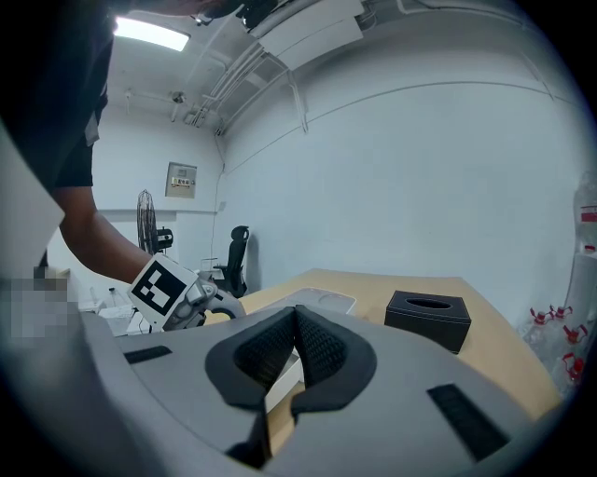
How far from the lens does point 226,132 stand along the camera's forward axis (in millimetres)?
2065

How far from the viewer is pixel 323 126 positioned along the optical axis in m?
1.05

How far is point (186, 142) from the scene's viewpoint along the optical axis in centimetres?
165.5

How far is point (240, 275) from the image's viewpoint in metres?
1.47

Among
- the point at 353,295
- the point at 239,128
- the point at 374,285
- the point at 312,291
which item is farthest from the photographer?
the point at 239,128

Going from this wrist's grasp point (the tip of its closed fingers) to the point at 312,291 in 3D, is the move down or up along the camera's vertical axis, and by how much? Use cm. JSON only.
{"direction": "down", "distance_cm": 13.4}

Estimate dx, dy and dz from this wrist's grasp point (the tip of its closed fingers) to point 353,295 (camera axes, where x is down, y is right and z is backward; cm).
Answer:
(21.0, 24.6, -46.1)

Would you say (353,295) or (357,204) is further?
(357,204)

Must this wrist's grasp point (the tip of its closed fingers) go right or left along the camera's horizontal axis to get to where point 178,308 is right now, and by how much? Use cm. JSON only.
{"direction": "left", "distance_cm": 15.0}

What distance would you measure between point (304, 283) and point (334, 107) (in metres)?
1.45

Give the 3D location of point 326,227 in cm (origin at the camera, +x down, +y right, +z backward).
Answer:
(-6.4, 22.0, -110.4)

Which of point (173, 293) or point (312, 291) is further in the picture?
point (312, 291)

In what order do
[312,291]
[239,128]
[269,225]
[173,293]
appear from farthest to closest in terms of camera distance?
[239,128] > [269,225] > [312,291] > [173,293]

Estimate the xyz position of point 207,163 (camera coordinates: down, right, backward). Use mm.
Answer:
(-1217, -1523, -1975)

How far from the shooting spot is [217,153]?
2.09 metres

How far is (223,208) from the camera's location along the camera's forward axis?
84.91 inches

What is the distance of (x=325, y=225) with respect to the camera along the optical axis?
1106mm

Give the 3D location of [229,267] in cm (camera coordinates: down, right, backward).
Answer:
(32.0, -68.3, -130.9)

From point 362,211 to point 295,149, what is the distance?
34.99 inches

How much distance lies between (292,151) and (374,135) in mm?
766

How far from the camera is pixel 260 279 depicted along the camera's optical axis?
163.6 cm

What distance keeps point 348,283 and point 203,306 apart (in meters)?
0.71

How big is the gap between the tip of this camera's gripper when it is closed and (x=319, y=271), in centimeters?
92.6

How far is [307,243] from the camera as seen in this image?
121.5cm

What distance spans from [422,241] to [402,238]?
12.5 centimetres

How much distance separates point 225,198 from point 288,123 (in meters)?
1.50

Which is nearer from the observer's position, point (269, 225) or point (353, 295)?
point (353, 295)
